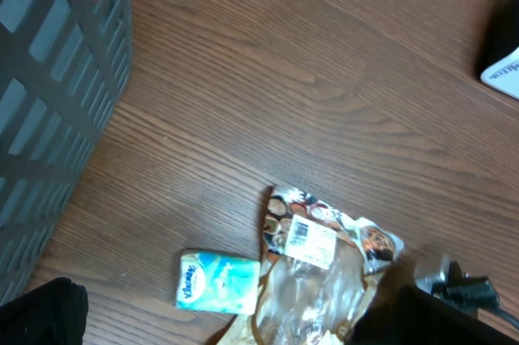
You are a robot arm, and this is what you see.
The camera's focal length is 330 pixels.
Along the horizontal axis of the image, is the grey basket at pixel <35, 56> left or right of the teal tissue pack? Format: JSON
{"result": "left"}
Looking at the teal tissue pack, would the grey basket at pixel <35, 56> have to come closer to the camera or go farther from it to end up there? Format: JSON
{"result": "farther"}
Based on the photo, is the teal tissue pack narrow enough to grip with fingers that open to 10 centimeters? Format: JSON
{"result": true}
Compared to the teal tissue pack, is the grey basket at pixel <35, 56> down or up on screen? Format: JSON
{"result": "up"}
